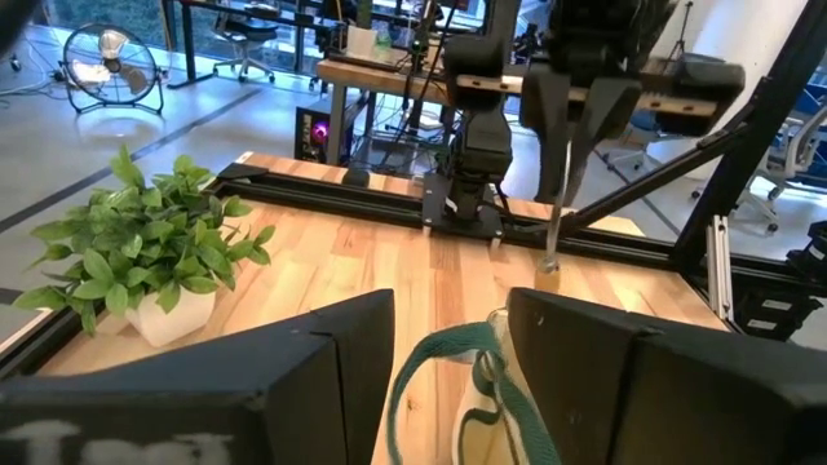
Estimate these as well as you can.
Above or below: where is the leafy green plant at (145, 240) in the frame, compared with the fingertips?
Above.

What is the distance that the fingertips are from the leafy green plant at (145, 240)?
0.283 m.

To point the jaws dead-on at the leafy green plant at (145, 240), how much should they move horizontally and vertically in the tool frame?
0.208 m left, 0.050 m down.

